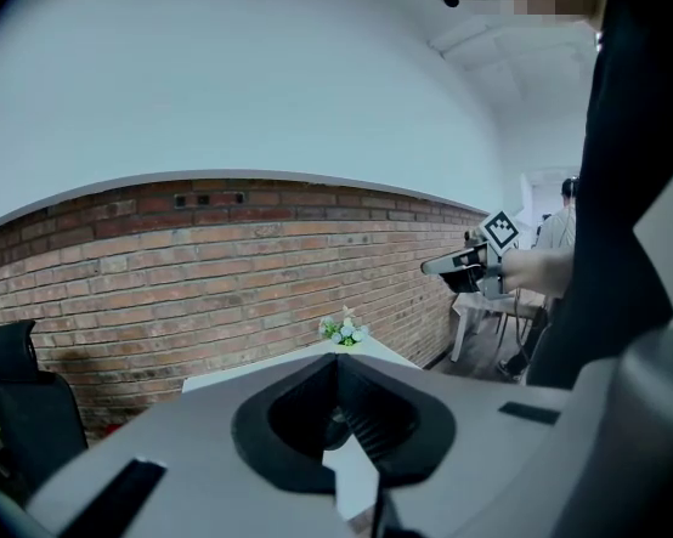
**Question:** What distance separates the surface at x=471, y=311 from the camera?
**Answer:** 189.2 cm.

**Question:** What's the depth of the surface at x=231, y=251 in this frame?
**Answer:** 57.5 cm.

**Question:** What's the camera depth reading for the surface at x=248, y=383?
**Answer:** 7.0 cm.

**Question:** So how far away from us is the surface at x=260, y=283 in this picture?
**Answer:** 64.4 cm.

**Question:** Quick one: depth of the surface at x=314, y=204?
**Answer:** 70.8 cm.

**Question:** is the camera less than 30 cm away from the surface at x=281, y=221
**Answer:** Nope.

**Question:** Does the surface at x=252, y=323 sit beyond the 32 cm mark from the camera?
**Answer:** Yep.

